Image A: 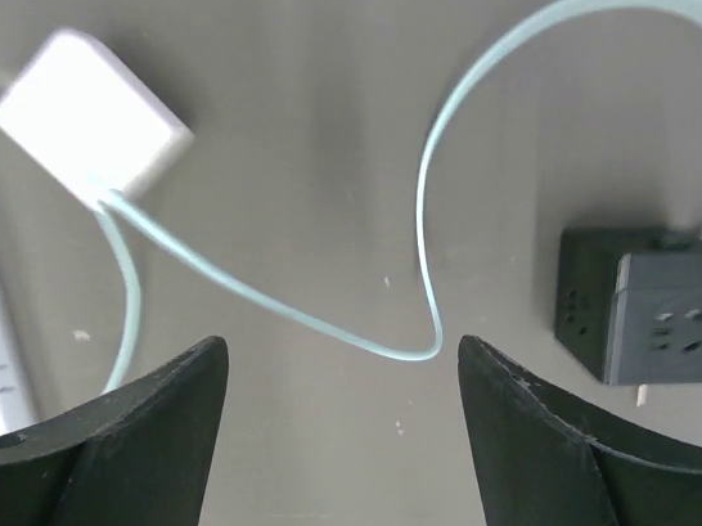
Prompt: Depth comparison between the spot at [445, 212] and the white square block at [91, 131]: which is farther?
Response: The spot at [445, 212].

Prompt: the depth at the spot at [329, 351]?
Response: 27.1cm.

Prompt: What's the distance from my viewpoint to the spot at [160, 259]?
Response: 25.9cm.

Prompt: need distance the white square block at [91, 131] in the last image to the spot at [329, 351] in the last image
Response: 15.4cm.

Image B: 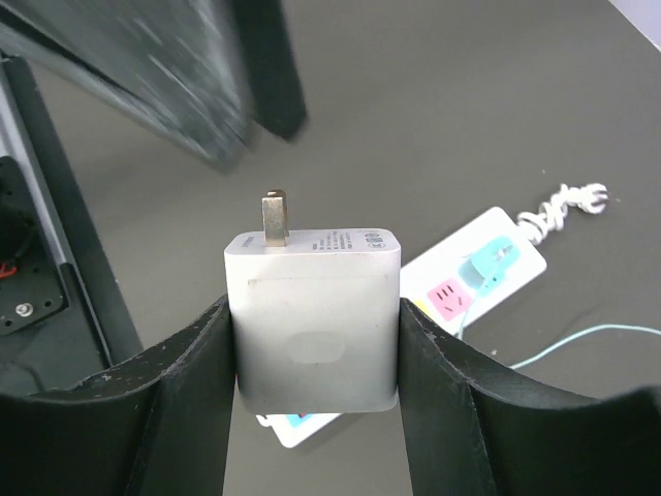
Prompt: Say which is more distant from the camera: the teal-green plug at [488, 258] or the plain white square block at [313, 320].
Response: The teal-green plug.

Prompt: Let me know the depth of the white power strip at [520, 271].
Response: 38.9cm.

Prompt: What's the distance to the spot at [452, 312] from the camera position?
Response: 37.7cm.

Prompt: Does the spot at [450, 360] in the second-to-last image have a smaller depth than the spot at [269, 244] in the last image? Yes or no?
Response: No.

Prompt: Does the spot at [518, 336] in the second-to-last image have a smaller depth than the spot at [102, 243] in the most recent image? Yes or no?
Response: Yes.

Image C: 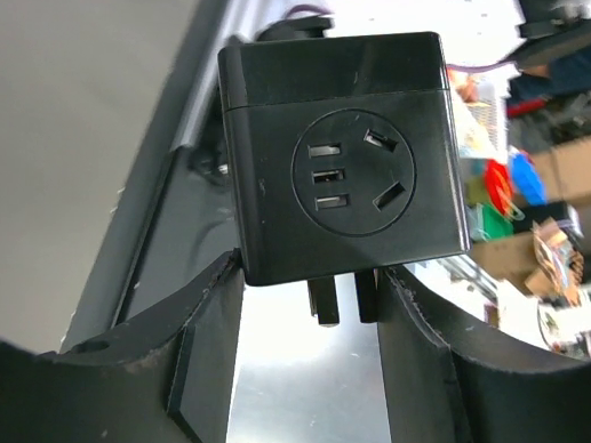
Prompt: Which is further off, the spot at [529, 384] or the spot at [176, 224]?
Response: The spot at [176, 224].

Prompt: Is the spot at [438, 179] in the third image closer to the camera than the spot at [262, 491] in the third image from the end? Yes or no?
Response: Yes.

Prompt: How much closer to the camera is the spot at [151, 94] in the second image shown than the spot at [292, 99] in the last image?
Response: 3.3cm.

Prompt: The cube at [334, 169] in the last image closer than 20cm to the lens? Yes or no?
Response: Yes.

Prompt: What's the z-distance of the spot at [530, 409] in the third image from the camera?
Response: 4.8cm.

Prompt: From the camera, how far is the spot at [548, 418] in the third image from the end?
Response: 8.6cm.

